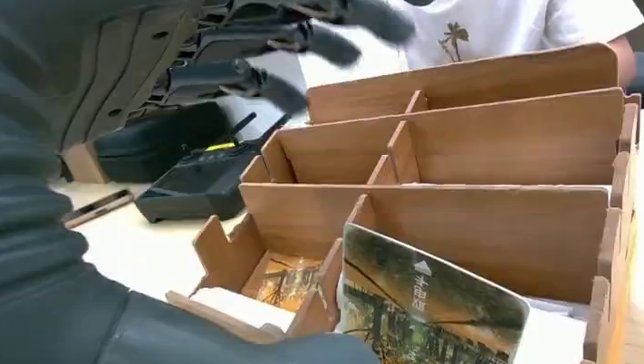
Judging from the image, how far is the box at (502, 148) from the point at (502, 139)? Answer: 0.5 cm
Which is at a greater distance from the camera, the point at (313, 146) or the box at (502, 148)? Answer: the point at (313, 146)
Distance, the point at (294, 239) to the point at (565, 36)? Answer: 68.0 cm
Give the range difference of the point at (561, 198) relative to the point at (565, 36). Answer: -52.8 cm
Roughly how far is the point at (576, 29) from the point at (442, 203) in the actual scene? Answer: 67.7 cm
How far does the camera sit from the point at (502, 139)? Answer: 18.5 cm
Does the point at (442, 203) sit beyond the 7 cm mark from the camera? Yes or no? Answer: yes
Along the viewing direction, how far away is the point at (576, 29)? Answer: 64.9 cm
